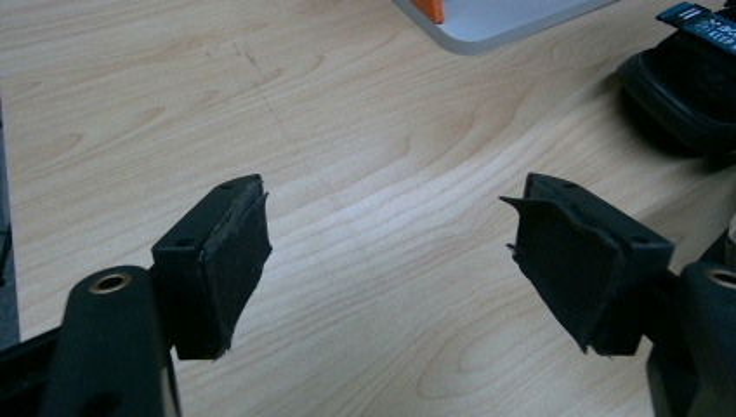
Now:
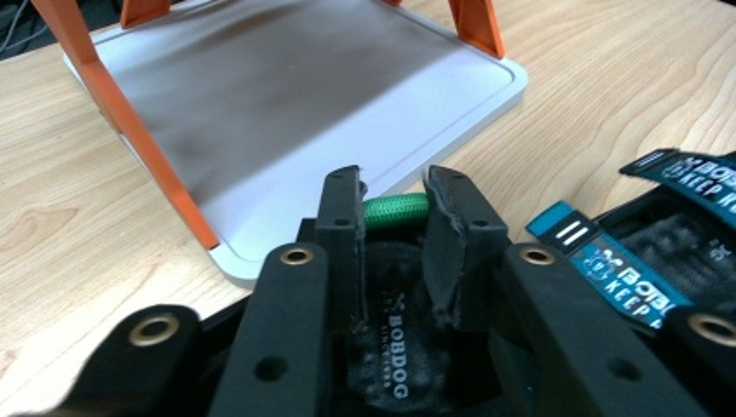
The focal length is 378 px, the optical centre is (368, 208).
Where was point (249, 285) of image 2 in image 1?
[457, 50]
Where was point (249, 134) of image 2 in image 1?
out of view
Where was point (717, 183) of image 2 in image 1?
out of view
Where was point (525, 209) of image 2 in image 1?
[641, 47]
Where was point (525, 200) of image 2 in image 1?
[641, 43]
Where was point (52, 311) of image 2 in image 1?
[339, 44]
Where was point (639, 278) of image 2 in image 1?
[732, 29]
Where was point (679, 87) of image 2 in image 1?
out of view
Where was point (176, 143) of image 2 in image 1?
out of view
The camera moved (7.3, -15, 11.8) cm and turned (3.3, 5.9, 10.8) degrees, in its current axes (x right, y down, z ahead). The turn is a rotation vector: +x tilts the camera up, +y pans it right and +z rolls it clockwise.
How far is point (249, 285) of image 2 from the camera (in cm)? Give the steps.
Same point in image 1: (457, 50)
Lens distortion: small
Corrected for the turn = (457, 50) rotated by (-3.3, -5.9, -10.8) degrees = (388, 67)
Disparity in y = 67 - 285 = -218 px
Pixels from centre = 67 - 208 = -141 px
Depth = (focal length * move down - pixels from centre * move ahead) / disparity = (378 * (-15) - (-141) * 11.8) / (-218) = (-5670 - (-1663.8)) / (-218) = -4006.2 / (-218) = 18.4 cm
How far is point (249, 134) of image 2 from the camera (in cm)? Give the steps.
Same point in image 1: out of view, so can't triangulate
Depth: about 23.2 cm
